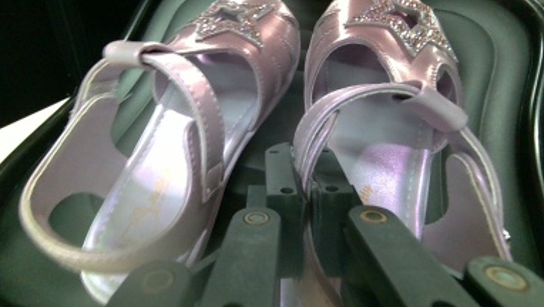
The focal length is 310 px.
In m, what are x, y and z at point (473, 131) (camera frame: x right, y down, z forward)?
(0.110, -0.012, 0.169)

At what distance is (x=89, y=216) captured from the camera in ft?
0.529

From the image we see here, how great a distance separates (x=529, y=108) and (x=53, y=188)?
0.734 ft

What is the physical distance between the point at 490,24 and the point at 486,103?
0.205 feet

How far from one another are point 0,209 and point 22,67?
134.1 cm

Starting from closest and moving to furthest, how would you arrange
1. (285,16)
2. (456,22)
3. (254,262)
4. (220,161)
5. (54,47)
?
(254,262), (220,161), (285,16), (456,22), (54,47)

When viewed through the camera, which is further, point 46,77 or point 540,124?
point 46,77

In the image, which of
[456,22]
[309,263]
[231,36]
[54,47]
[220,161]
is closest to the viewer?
[309,263]

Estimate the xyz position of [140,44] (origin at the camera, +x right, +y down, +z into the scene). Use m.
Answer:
(-0.046, -0.038, 0.107)

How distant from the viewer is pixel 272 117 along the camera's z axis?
18.0cm

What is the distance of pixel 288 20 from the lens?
177 mm

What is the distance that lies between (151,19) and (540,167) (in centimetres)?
26.4

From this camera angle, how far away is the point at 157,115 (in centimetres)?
16.8

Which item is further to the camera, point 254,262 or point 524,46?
point 524,46

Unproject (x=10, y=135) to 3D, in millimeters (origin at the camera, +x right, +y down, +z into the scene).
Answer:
(-345, -23, 403)

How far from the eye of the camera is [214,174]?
11.2cm

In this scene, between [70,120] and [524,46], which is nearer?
[70,120]

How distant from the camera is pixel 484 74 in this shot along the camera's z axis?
187 mm

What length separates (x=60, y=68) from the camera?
1.282m

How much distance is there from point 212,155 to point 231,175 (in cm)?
5.4

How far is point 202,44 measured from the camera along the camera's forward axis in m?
0.140

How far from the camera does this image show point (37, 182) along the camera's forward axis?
104mm

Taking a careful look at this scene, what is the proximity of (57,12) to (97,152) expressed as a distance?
1.372 meters
